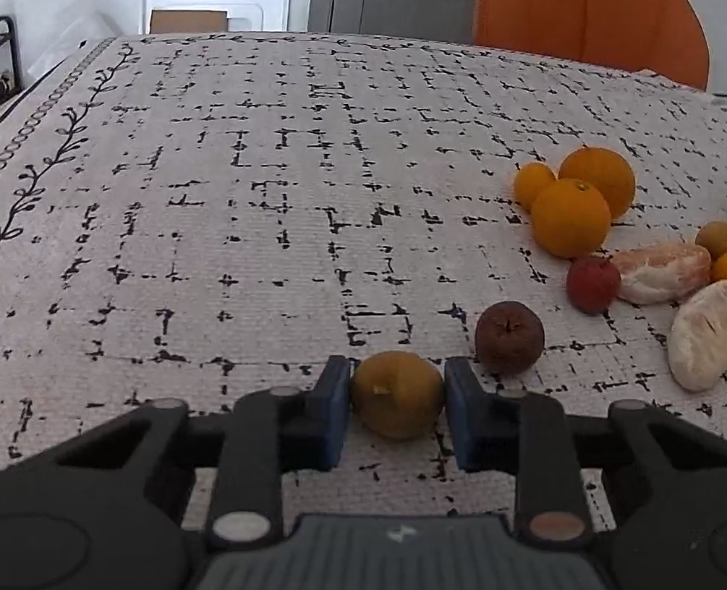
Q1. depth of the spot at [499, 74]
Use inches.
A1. 16.4 in

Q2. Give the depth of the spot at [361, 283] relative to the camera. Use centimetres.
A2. 21.2 cm

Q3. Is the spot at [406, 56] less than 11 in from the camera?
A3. No

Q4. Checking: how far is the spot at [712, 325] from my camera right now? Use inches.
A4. 7.5 in

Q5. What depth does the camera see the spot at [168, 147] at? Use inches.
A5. 10.7 in

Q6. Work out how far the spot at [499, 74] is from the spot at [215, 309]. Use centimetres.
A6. 33.9 cm

